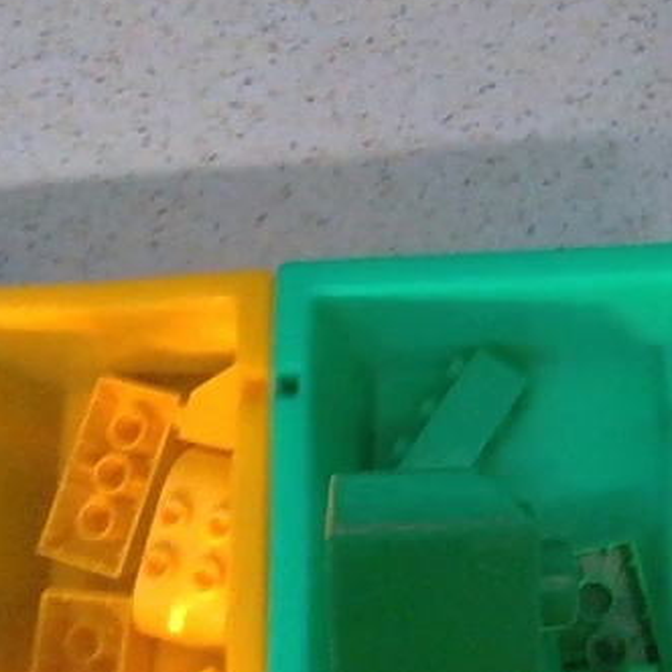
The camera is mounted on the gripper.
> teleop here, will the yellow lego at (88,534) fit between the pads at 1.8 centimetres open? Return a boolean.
false
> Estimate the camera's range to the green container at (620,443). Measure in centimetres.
27.0 centimetres, roughly.
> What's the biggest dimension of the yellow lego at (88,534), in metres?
It's 0.065 metres long.
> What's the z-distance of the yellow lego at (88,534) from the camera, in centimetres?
That's 26.6 centimetres.
